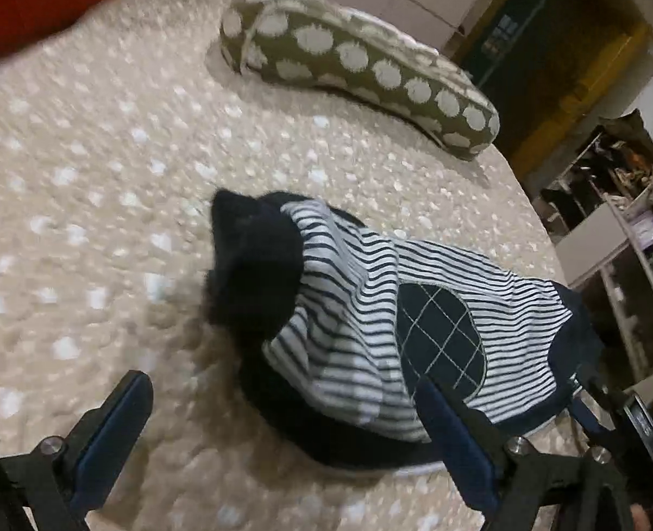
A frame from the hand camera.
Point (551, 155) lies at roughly 79.7 inches from the camera.
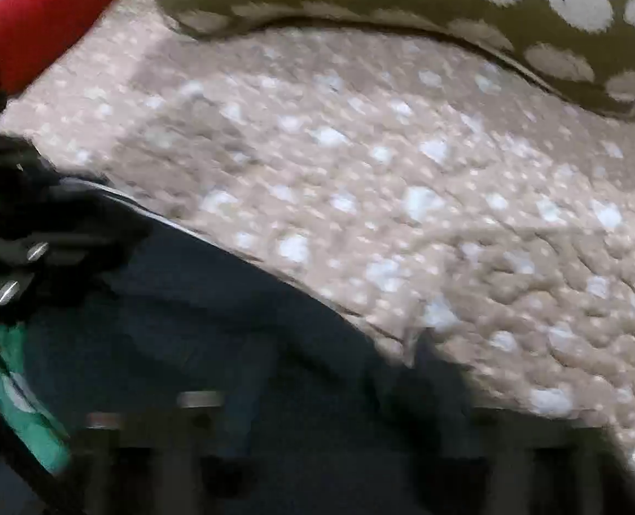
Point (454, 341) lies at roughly 4.4 inches from the camera.
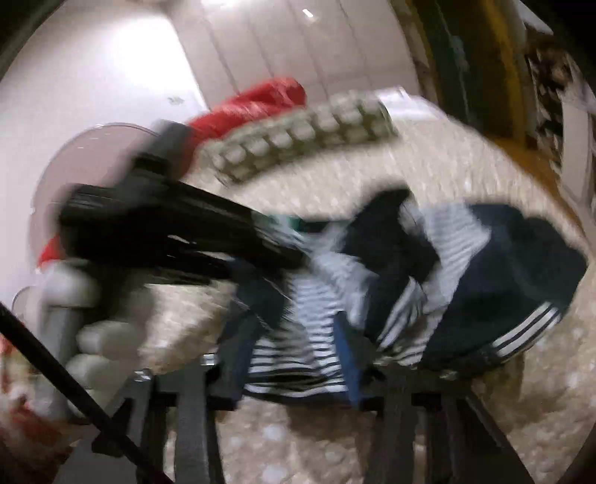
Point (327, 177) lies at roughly 13.7 inches from the camera.
